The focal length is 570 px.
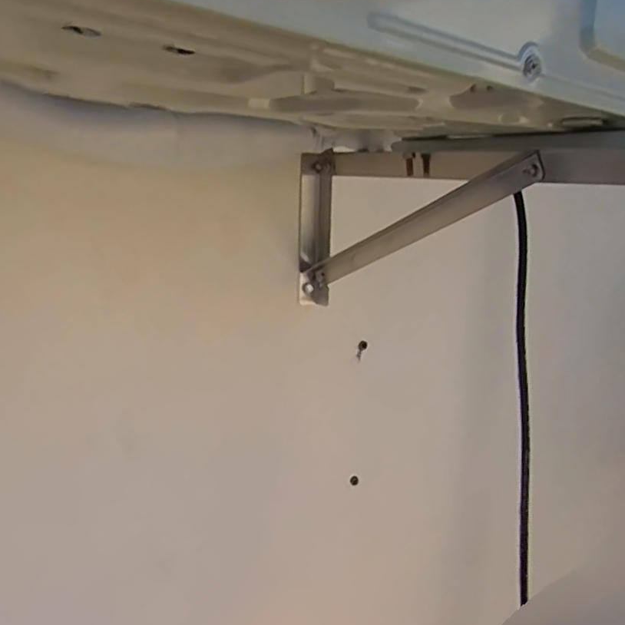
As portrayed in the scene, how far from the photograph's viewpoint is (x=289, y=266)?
2.415 ft

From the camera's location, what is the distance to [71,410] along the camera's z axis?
0.74m

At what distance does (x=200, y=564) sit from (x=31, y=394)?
0.38 m

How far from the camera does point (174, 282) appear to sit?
69.7 centimetres

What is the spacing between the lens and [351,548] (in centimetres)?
106.2

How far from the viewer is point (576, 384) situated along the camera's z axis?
5.737 ft

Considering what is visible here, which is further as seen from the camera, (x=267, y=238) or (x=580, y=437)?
(x=580, y=437)

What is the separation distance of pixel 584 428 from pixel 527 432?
1.34 m

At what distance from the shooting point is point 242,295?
73.1 cm

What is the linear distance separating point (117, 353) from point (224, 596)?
443mm

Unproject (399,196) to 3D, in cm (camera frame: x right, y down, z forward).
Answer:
(9.4, -12.6, 60.6)

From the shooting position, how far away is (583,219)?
1315mm

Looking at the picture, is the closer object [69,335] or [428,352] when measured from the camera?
[69,335]

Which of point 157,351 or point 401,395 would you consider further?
point 401,395

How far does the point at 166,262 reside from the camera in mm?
683

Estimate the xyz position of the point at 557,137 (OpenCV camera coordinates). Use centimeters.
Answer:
(18.8, -13.5, 42.3)

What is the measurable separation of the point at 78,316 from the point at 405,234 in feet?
1.26

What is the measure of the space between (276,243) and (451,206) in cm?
24.5

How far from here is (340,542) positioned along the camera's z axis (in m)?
1.05

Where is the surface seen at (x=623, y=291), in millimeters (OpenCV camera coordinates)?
(810, -55, 1426)

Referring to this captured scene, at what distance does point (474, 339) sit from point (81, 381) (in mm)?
657

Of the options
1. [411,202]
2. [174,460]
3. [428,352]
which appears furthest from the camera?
[428,352]

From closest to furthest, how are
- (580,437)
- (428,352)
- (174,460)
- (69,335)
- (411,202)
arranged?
(411,202)
(69,335)
(174,460)
(428,352)
(580,437)
